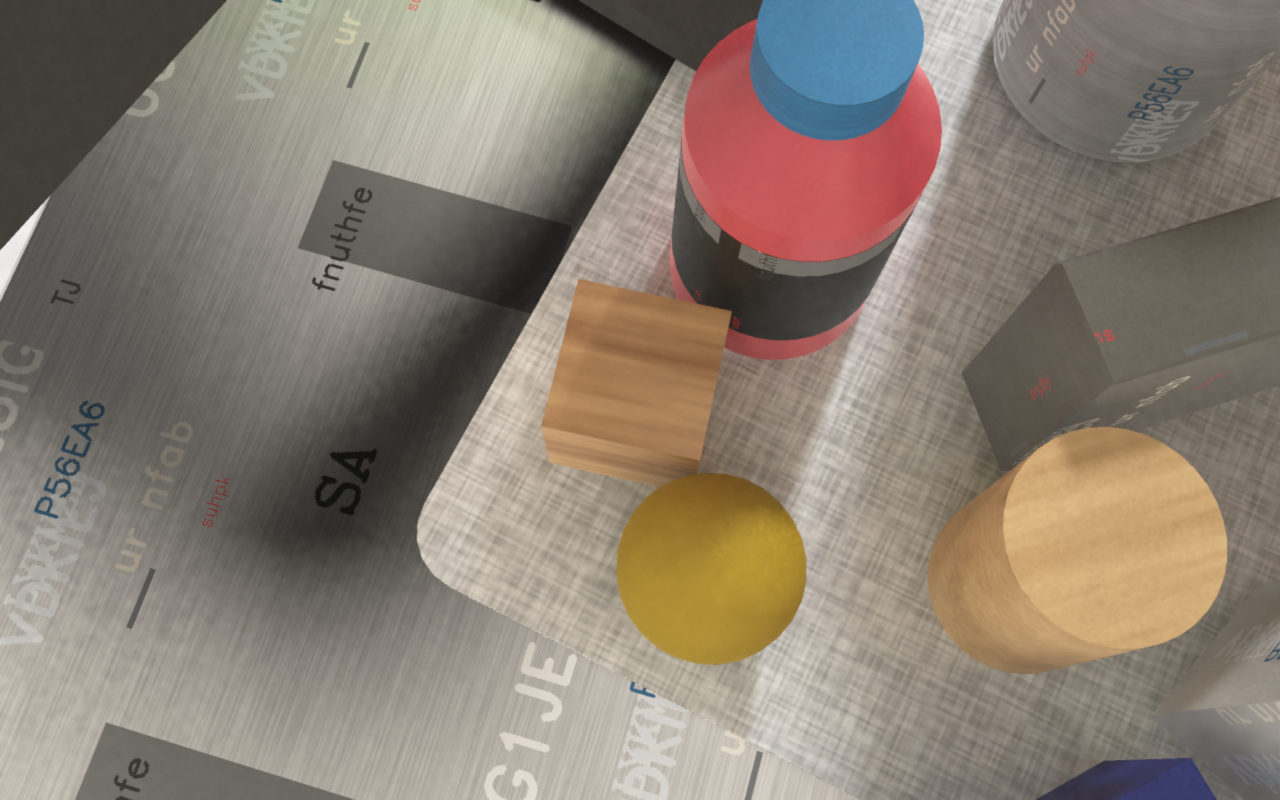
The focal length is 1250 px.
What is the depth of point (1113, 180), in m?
0.336
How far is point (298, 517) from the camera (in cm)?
30.7
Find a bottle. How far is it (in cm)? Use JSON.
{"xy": [801, 168], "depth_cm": 23.8}
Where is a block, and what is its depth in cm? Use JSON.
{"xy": [634, 384], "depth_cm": 28.1}
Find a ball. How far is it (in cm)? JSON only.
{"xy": [711, 568], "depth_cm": 26.1}
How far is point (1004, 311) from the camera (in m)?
0.324
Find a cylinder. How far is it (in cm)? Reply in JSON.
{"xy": [1079, 554], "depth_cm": 24.3}
